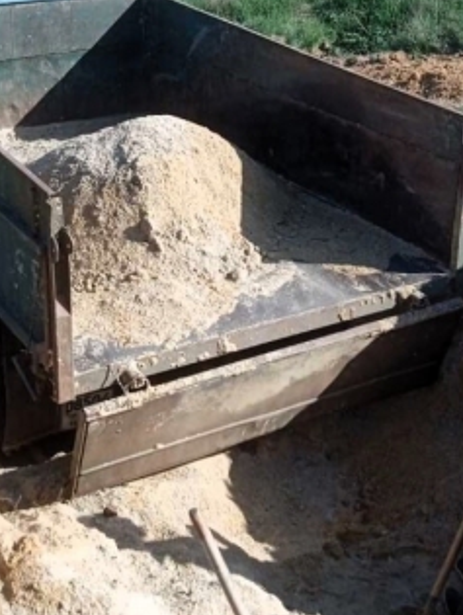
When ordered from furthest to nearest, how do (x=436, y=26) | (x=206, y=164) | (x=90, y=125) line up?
(x=436, y=26) → (x=90, y=125) → (x=206, y=164)

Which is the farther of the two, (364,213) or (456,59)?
(456,59)

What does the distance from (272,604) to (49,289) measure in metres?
1.70

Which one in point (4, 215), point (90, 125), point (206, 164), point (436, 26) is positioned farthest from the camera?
point (436, 26)

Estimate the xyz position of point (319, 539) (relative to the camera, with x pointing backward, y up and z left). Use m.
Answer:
(-6.14, -1.17, -0.44)

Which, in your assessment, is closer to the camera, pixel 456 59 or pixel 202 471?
pixel 202 471

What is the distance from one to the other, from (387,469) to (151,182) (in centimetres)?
202

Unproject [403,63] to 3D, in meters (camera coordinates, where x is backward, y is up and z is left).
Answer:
(-10.14, 2.11, -1.48)

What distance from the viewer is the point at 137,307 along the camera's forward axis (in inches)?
231

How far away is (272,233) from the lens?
22.3ft

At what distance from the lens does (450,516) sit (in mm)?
6246

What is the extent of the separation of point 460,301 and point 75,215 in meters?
2.08

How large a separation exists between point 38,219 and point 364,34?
671 cm

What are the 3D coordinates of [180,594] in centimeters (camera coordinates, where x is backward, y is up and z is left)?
(-525, -125, 23)

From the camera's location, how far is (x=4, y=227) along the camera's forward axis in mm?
5483

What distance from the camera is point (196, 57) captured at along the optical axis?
7985 mm

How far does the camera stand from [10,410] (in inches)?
240

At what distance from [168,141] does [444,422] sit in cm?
214

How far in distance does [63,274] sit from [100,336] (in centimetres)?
68

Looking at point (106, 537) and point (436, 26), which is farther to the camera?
point (436, 26)

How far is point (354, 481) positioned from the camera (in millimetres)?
6541

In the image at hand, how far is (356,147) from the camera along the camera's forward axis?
677cm

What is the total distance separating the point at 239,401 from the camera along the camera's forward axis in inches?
224
